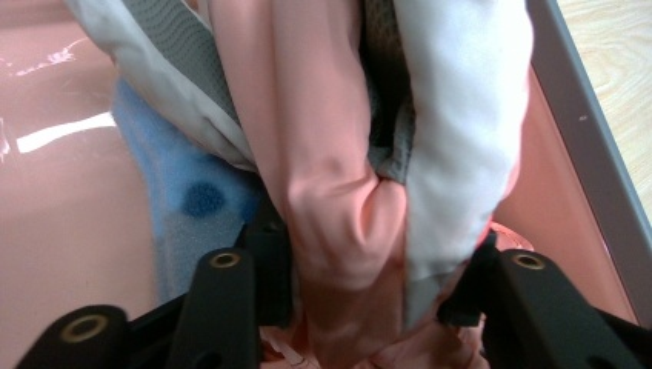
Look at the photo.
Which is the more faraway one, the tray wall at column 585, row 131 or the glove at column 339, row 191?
The tray wall
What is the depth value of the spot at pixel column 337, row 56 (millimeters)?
~62mm
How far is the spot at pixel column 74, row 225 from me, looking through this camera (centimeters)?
~12.3cm
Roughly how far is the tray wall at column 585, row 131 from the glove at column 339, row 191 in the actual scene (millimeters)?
~89mm
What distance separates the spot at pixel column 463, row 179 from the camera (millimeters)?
~62mm
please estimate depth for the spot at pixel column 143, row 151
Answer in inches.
~5.2in
